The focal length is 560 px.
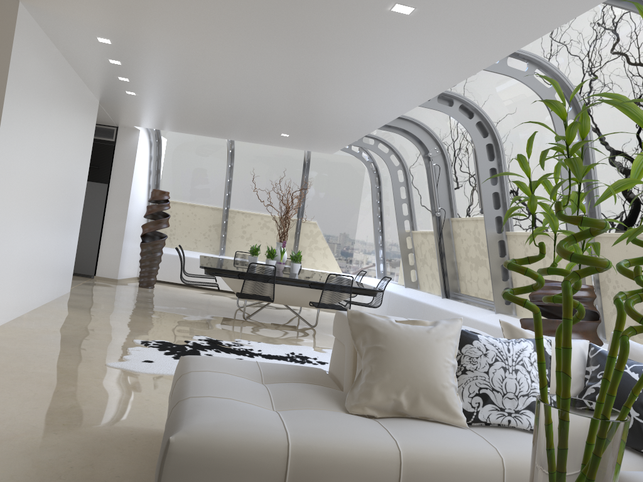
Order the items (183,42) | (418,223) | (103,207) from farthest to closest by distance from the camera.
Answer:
(103,207)
(418,223)
(183,42)

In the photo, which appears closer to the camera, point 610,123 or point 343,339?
point 343,339

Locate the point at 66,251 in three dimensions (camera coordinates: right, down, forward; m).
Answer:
(-3.56, 0.14, 7.78)

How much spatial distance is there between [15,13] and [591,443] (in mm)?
5260

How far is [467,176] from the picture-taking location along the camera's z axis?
25.2 feet

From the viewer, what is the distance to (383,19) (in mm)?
3988

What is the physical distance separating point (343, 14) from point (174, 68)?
8.82 ft

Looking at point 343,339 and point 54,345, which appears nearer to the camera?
point 343,339

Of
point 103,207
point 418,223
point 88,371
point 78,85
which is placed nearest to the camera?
point 88,371

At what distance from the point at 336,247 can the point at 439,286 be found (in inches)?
128

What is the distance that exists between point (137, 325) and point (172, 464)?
4.77 meters

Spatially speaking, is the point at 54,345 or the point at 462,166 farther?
the point at 462,166

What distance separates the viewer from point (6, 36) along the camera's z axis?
15.3 feet

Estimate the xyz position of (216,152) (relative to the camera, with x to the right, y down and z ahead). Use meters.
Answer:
(-2.13, -1.81, 11.36)

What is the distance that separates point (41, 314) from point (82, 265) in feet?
14.3

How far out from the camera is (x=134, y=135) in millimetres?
10493

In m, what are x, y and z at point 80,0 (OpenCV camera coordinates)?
(-1.95, -1.94, 4.49)

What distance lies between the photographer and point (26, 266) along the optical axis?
5.99 meters

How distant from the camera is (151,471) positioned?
275 cm

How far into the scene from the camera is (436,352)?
2688mm

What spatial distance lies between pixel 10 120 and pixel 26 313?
7.78 ft

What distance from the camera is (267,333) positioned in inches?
286

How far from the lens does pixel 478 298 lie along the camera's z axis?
7.60 m
